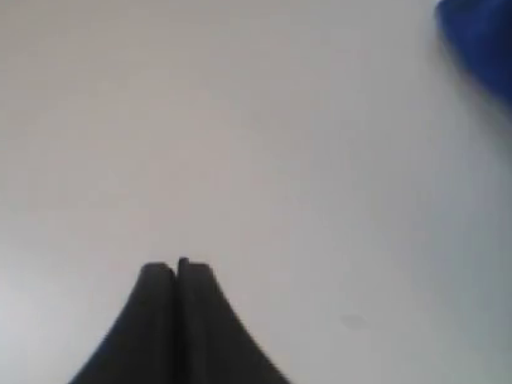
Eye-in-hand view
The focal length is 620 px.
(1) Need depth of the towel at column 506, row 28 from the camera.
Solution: 25.4 cm
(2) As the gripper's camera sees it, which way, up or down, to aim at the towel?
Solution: up
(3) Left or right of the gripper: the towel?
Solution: right
